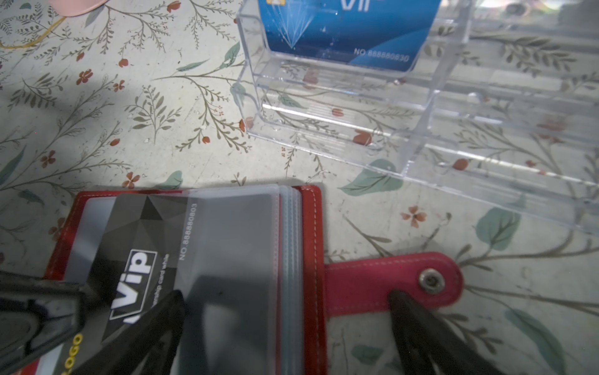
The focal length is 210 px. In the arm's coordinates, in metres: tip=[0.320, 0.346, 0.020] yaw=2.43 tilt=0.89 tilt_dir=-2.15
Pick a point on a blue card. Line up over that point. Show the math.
Blue card: pixel (349, 32)
Going straight down, the gripper lands at: (291, 304)
Gap right in the image ≈ 0.033 m
Gap up in the image ≈ 0.113 m
Image right, in the arm's axes = (cos(yaw), sin(yaw)) = (cos(2.43), sin(2.43)) = (-0.757, 0.653)
Image up, in the arm's axes = (-sin(yaw), cos(yaw)) = (-0.653, -0.757)
Move = gap right * image right + gap up * image up = 0.033 * (-0.757, 0.653) + 0.113 * (-0.653, -0.757) = (-0.099, -0.064) m
Goal = tip + move = (0.320, 0.346) + (-0.099, -0.064) = (0.221, 0.282) m
Distance to move = sqrt((-0.099)^2 + (-0.064)^2) = 0.118 m
Lined up before the move (within 0.02 m)? 0.118 >= 0.02, so no
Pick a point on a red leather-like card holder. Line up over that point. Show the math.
Red leather-like card holder: pixel (312, 259)
Going straight down, the gripper lands at: (291, 304)
Gap right in the image ≈ 0.010 m
Gap up in the image ≈ 0.018 m
Image right, in the arm's axes = (cos(yaw), sin(yaw)) = (cos(2.43), sin(2.43)) = (-0.757, 0.653)
Image up, in the arm's axes = (-sin(yaw), cos(yaw)) = (-0.653, -0.757)
Move = gap right * image right + gap up * image up = 0.010 * (-0.757, 0.653) + 0.018 * (-0.653, -0.757) = (-0.019, -0.007) m
Goal = tip + move = (0.320, 0.346) + (-0.019, -0.007) = (0.301, 0.339) m
Distance to move = sqrt((-0.019)^2 + (-0.007)^2) = 0.02025 m
Lined up before the move (within 0.02 m)? 0.02025 >= 0.02, so no
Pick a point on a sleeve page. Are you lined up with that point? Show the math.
Sleeve page: pixel (239, 247)
Going straight down, the gripper lands at: (291, 304)
Gap right in the image ≈ -0.025 m
Gap up in the image ≈ 0.022 m
Image right, in the arm's axes = (cos(yaw), sin(yaw)) = (cos(2.43), sin(2.43)) = (-0.757, 0.653)
Image up, in the arm's axes = (-sin(yaw), cos(yaw)) = (-0.653, -0.757)
Move = gap right * image right + gap up * image up = -0.025 * (-0.757, 0.653) + 0.022 * (-0.653, -0.757) = (0.005, -0.033) m
Goal = tip + move = (0.320, 0.346) + (0.005, -0.033) = (0.325, 0.313) m
Distance to move = sqrt(0.005^2 + (-0.033)^2) = 0.033 m
Lined up (within 0.02 m)? 0.033 >= 0.02, so no
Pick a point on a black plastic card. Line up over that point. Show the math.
Black plastic card: pixel (139, 233)
Going straight down, the gripper lands at: (291, 304)
Gap right in the image ≈ -0.077 m
Gap up in the image ≈ 0.029 m
Image right, in the arm's axes = (cos(yaw), sin(yaw)) = (cos(2.43), sin(2.43)) = (-0.757, 0.653)
Image up, in the arm's axes = (-sin(yaw), cos(yaw)) = (-0.653, -0.757)
Move = gap right * image right + gap up * image up = -0.077 * (-0.757, 0.653) + 0.029 * (-0.653, -0.757) = (0.039, -0.072) m
Goal = tip + move = (0.320, 0.346) + (0.039, -0.072) = (0.359, 0.274) m
Distance to move = sqrt(0.039^2 + (-0.072)^2) = 0.082 m
Lined up before the move (within 0.02 m)? 0.082 >= 0.02, so no
